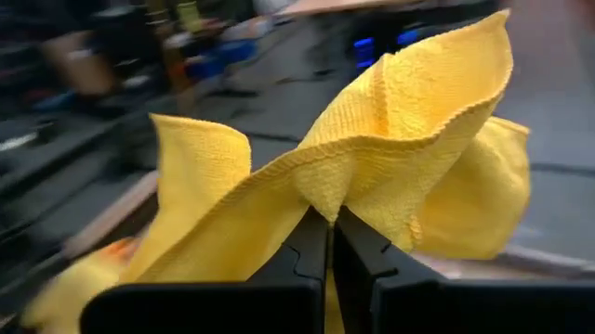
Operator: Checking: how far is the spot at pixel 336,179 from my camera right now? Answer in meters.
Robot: 0.100 m.
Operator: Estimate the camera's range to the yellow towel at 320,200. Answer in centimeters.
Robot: 9.9 cm.
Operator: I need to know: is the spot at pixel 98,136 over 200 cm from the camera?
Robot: No.
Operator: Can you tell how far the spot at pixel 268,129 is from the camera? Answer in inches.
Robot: 107.5 in.
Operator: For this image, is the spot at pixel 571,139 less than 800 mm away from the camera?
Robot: No.
